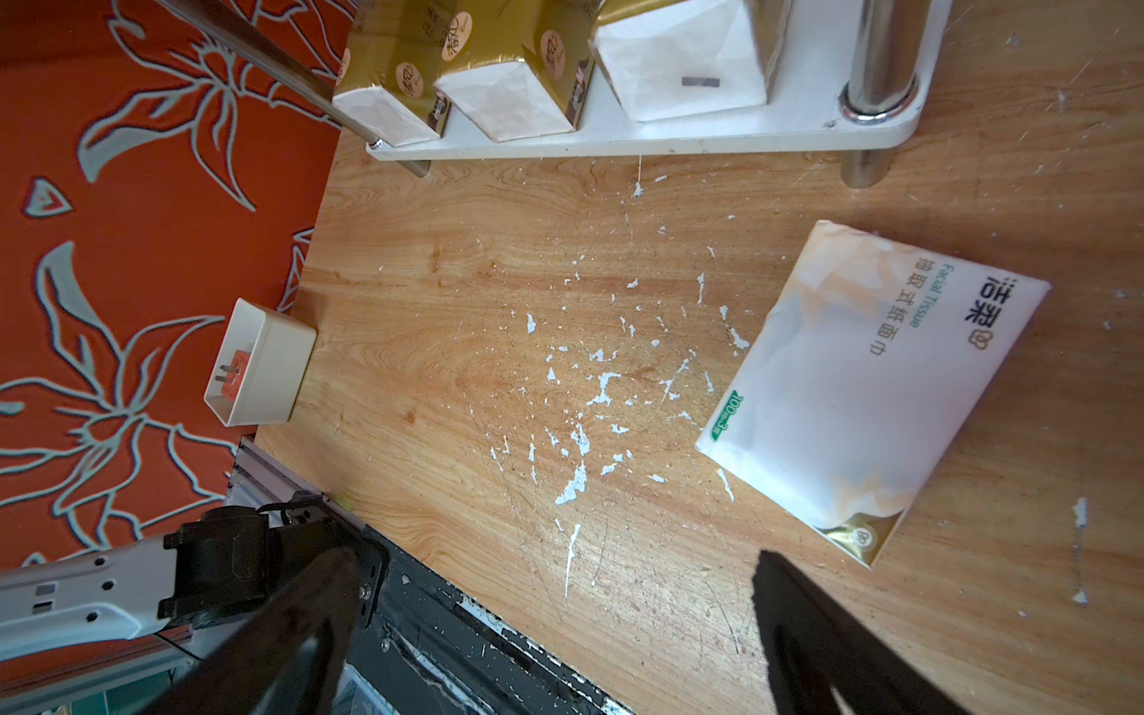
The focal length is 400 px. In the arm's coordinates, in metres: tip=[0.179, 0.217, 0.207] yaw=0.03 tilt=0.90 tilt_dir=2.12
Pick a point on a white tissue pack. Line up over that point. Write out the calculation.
White tissue pack: at (891, 329)
Going straight down, the gripper lands at: (726, 513)
Gap right in the image ~ 0.092 m
Gap up in the image ~ 0.082 m
Image right, in the arm's axes = (cos(yaw), sin(yaw)) = (cos(0.03), sin(0.03)) = (1.000, 0.030)
Image up, in the arm's axes = (-sin(yaw), cos(yaw)) = (-0.030, 1.000)
Move = gap right * image right + gap up * image up = 0.092 * (1.000, 0.030) + 0.082 * (-0.030, 1.000) = (0.090, 0.085) m
Target = tip + move = (0.179, 0.217) + (0.090, 0.085) = (0.269, 0.302) m
Distance to move = sqrt(0.090**2 + 0.085**2) = 0.124 m
Lined up to begin with (within 0.02 m)? 0.124 >= 0.02, so no
